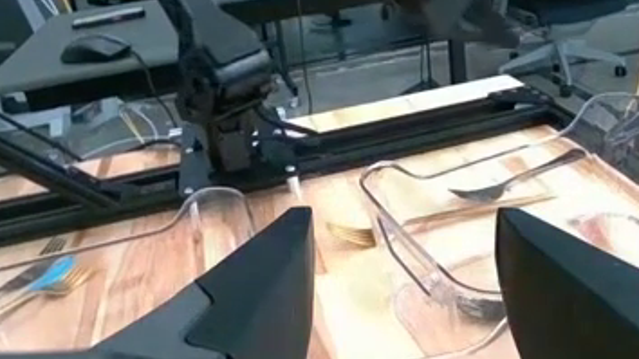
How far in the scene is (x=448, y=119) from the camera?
71.8 cm

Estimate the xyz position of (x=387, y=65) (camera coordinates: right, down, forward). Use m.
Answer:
(0.412, -0.685, 3.440)

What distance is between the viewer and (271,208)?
1.978 ft

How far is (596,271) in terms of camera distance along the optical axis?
0.075 metres

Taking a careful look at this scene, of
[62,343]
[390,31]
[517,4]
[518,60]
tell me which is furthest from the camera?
[390,31]

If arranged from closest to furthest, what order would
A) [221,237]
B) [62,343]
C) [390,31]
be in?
[62,343] → [221,237] → [390,31]

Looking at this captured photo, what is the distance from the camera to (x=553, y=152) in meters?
0.620

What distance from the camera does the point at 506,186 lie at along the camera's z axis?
571 mm

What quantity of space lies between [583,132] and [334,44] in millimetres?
3069

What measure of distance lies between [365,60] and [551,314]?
3573 millimetres

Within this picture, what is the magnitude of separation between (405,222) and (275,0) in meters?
0.586

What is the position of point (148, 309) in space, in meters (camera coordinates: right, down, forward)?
(-0.137, 0.104, 0.493)

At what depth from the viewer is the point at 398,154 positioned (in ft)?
2.188

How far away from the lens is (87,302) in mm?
513

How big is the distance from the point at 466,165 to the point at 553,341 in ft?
1.836

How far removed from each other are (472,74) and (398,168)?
8.794ft

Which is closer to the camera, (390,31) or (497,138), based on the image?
(497,138)

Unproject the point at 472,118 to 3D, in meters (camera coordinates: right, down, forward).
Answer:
(0.191, -0.077, 0.713)

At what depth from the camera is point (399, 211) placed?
22.12 inches

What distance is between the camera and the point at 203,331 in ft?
0.209

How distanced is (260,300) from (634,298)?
4.4 cm

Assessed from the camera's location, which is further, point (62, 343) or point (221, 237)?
point (221, 237)

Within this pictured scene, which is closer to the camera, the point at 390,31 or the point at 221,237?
the point at 221,237
